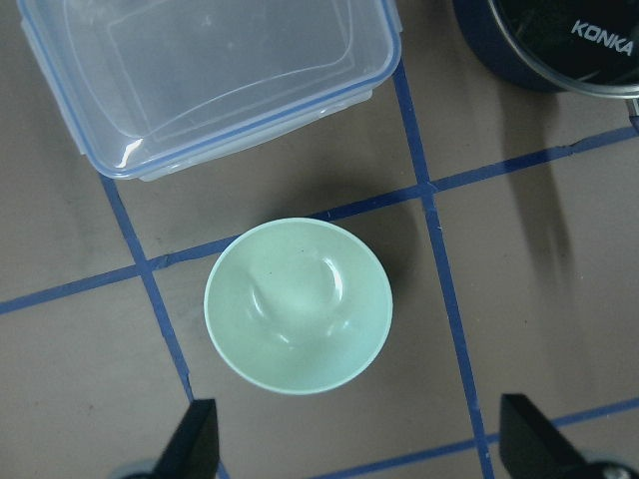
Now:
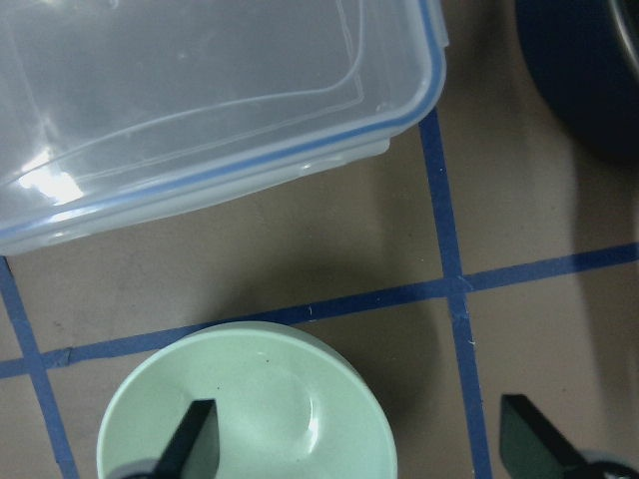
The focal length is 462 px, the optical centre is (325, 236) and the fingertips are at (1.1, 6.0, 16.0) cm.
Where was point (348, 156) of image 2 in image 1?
[348, 102]
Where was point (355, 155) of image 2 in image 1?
[352, 101]
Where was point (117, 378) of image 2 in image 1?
[201, 272]
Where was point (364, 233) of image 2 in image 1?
[362, 157]
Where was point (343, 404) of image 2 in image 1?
[356, 271]
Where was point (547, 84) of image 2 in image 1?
[474, 45]
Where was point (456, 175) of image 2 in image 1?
[421, 112]
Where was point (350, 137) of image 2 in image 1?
[349, 90]
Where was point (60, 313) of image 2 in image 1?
[159, 231]
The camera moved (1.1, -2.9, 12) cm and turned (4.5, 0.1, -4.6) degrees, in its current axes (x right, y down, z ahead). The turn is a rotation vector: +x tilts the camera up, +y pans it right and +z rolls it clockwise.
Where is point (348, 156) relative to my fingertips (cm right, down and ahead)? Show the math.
Same point in image 1: (348, 102)
Lens distortion: small
Without the rotation = (348, 102) rotated by (-4.5, -0.1, 4.6) degrees = (356, 143)
Shift in y = 143 - 156 = -13 px
Pixels from centre = 143 - 236 = -93 px
Depth = (focal length * move down - pixels from centre * move ahead) / shift = (462 * (-2.9) - (-93) * 12) / (-13) = (-1339.8 - (-1116)) / (-13) = -223.8 / (-13) = 17.2 cm
Right of the camera = (x - centre x) * depth / focal length = (348 - 325) * 17.2 / 462 = 0.9 cm
Down from the camera = (y - centre y) * depth / focal length = (156 - 236) * 17.2 / 462 = -3.0 cm
Offset = (right, down, depth) - fingertips = (0.9, -3.0, 17.2) - (1.1, 6.0, 16.0) = (-0.2, -9.0, 1.2) cm
Would closing now pinch that exact spot? no
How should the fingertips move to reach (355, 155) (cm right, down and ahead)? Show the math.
Same point in image 1: (352, 101)
Lens distortion: small
Without the rotation = (352, 101) rotated by (-4.5, -0.1, 4.6) degrees = (360, 142)
Shift in y = 142 - 155 = -13 px
Pixels from centre = 142 - 236 = -94 px
Depth = (focal length * move down - pixels from centre * move ahead) / shift = (462 * (-2.9) - (-94) * 12) / (-13) = (-1339.8 - (-1128)) / (-13) = -211.8 / (-13) = 16.3 cm
Right of the camera = (x - centre x) * depth / focal length = (355 - 325) * 16.3 / 462 = 1.1 cm
Down from the camera = (y - centre y) * depth / focal length = (155 - 236) * 16.3 / 462 = -2.9 cm
Offset = (right, down, depth) - fingertips = (1.1, -2.9, 16.3) - (1.1, 6.0, 16.0) = (0.0, -8.9, 0.3) cm
Would closing now pinch that exact spot? no
